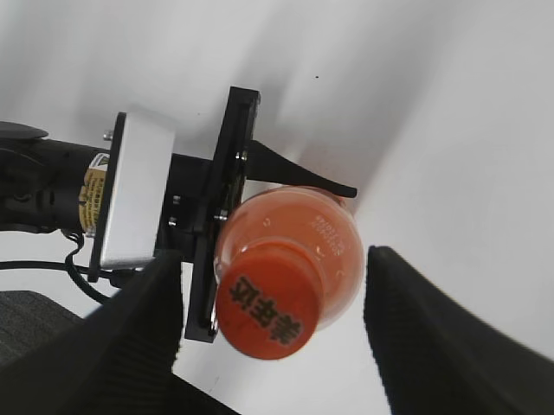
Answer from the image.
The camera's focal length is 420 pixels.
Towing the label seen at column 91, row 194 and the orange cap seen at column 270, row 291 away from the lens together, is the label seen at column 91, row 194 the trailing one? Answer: no
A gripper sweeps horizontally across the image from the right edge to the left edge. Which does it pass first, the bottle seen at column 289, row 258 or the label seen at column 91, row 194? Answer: the bottle
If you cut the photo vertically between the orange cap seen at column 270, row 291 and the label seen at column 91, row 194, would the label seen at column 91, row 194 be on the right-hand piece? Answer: no
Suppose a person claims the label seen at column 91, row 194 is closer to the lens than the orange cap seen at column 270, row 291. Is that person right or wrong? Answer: wrong
